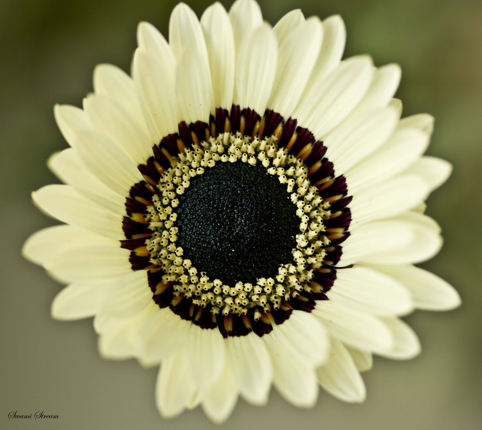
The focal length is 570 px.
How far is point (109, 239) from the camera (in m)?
0.100
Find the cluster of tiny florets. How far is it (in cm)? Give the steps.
Position in the image: (240, 290)
Edge pixels: (194, 147), (279, 304)
Size in pixels = √((279 − 194)² + (304 − 147)²) = 179 px
Physical size ≈ 3.4 cm
Distance from the camera = focal length × physical size / size in pixels = 570 × 3.4 / 179 = 10.8 cm
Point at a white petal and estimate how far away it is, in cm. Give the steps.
Position in the image: (295, 65)
Edge pixels: (278, 113), (313, 16)
Size in pixels = √((313 − 278)² + (113 − 16)²) = 103 px
Physical size ≈ 1.9 cm
Distance from the camera = focal length × physical size / size in pixels = 570 × 1.9 / 103 = 10.5 cm
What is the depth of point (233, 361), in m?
0.093
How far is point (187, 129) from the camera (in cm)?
11.0
